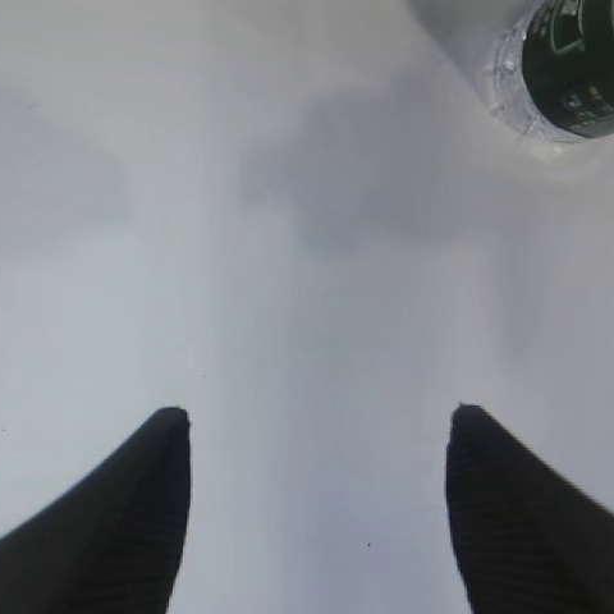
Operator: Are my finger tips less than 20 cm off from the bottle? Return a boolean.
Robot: True
